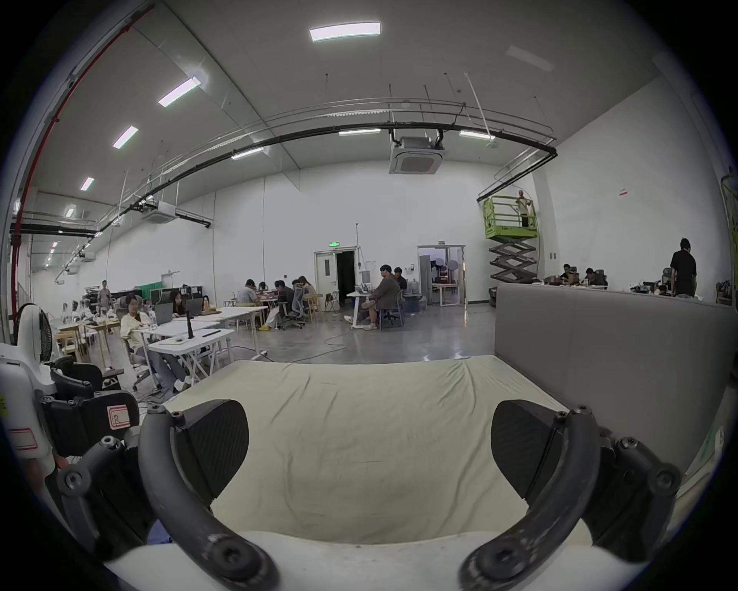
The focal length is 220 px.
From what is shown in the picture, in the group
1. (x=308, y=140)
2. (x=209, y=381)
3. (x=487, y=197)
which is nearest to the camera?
(x=209, y=381)

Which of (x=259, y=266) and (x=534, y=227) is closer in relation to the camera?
(x=534, y=227)

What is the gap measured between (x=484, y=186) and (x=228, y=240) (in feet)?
32.60

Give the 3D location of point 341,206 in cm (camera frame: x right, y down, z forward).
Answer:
(-92.6, -302.6, 703.6)

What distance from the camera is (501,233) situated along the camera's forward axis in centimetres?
554.4

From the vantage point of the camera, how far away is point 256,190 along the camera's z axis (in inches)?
277.89

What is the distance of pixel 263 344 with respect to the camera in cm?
365.2

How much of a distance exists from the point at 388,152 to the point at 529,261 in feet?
19.06

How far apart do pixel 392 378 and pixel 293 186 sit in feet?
25.82

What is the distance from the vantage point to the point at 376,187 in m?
6.94

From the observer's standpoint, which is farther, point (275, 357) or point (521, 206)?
point (521, 206)

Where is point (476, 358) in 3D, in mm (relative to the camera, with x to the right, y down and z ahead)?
(739, 436, 1354)

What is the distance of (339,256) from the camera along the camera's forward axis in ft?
24.08

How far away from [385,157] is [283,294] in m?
5.74

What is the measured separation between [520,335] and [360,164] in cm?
770.5

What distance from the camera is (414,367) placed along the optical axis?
4.369ft

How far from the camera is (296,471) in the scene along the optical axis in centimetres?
51.5

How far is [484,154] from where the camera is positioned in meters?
5.80

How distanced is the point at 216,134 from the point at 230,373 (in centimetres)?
597.9

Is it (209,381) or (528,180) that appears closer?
(209,381)

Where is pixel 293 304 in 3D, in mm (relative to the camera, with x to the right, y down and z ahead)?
(-1707, 195, 4771)

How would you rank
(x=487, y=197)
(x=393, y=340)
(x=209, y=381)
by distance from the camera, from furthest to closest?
(x=487, y=197) → (x=393, y=340) → (x=209, y=381)

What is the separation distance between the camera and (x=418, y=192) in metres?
6.89
